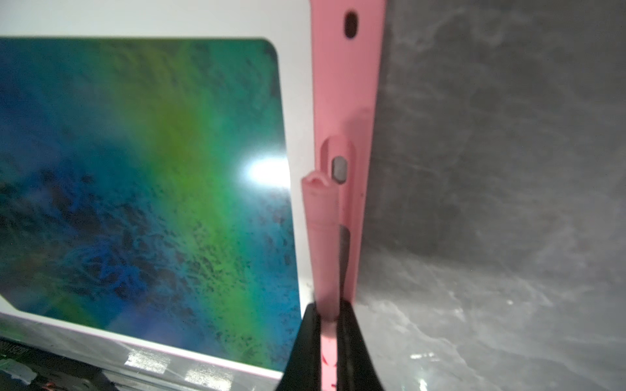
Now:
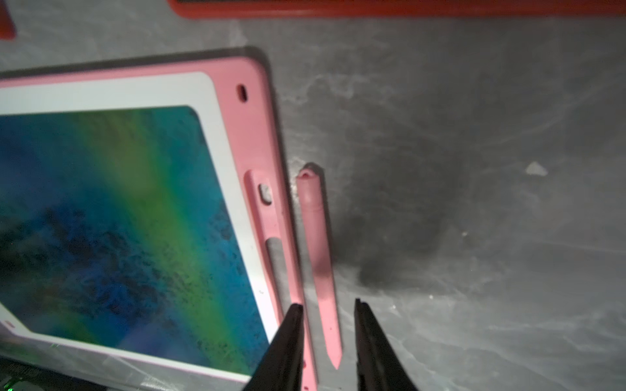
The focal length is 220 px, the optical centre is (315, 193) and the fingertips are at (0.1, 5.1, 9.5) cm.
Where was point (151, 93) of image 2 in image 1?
[213, 16]
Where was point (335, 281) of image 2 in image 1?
[398, 278]
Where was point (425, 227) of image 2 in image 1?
[534, 224]
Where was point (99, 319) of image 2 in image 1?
[101, 302]
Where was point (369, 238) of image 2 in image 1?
[458, 232]
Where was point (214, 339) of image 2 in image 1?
[237, 331]
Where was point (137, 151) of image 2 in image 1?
[179, 100]
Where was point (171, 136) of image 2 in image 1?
[231, 83]
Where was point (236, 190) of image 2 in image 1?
[307, 162]
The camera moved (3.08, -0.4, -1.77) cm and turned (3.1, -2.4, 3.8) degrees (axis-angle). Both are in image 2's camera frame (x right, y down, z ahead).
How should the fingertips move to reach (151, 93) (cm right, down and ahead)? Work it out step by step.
Same point in image 1: (213, 16)
Lens distortion: small
Corrected for the turn = (213, 16) rotated by (-3.1, 2.4, -3.8) degrees = (217, 44)
Parallax in x = 217 - 151 = 66 px
Pixels from centre = 217 - 315 = -98 px
Depth = (focal length × move right - pixels from centre × move ahead) / parallax = (220 × 3.08 - (-98) × (-1.77)) / 66 = (677.6 - 173.46) / 66 = 504.14 / 66 = 7.6 cm
Right of the camera ≈ -5.7 cm
Down from the camera ≈ -3.3 cm
Offset = (right, down, depth) - fingertips = (-5.7, -3.3, 7.6) - (0.1, 5.1, 9.5) = (-5.8, -8.4, -1.9) cm
Between the fingers? no
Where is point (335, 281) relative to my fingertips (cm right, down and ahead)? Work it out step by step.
Same point in image 1: (398, 278)
Lens distortion: small
Corrected for the turn = (398, 278) rotated by (-3.1, 2.4, -3.8) degrees = (417, 287)
Parallax in x = 417 - 335 = 82 px
Pixels from centre = 417 - 315 = 102 px
Depth = (focal length × move right - pixels from centre × move ahead) / parallax = (220 × 3.08 - 102 × (-1.77)) / 82 = (677.6 - (-180.54)) / 82 = 858.14 / 82 = 10.5 cm
Right of the camera ≈ 1.0 cm
Down from the camera ≈ 3.9 cm
Offset = (right, down, depth) - fingertips = (1.0, 3.9, 10.5) - (0.1, 5.1, 9.5) = (0.9, -1.2, 1.0) cm
Between the fingers? maybe
